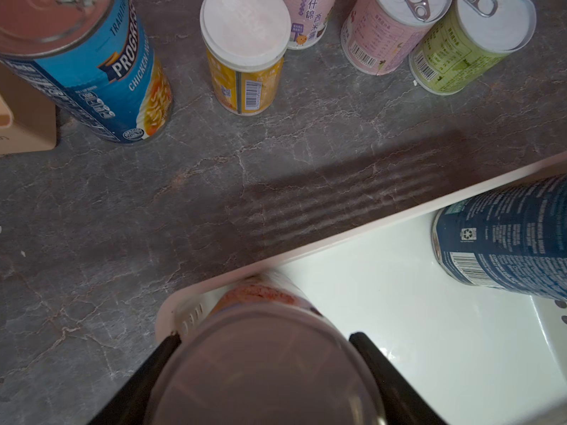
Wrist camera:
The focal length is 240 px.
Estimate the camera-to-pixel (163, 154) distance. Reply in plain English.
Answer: Depth: 22.0 cm.
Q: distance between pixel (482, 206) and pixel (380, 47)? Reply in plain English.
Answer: They're about 16.0 cm apart.
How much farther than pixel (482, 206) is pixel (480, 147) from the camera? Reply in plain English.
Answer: Pixel (480, 147) is farther by 7.6 cm.
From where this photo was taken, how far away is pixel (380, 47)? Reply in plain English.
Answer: Looks like 23.5 cm.
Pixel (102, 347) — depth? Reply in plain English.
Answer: Approximately 19.2 cm.
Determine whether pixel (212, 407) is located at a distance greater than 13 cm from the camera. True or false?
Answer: false
